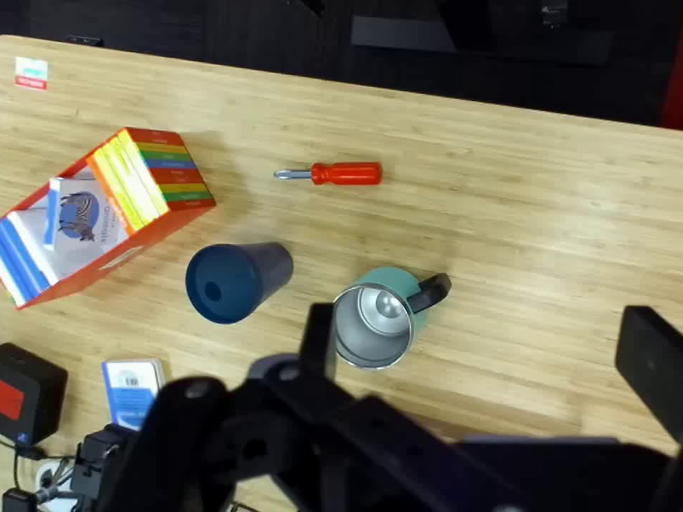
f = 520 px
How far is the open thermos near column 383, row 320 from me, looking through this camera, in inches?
approximately 23.0 inches
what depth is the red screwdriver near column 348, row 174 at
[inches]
approximately 23.6 inches
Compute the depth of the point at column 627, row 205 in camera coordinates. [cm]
approximately 52.3 centimeters
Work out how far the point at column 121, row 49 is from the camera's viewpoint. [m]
approximately 1.684 meters
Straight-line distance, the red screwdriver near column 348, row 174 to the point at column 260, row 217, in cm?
approximately 13.7 centimeters
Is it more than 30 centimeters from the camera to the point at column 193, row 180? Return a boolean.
true
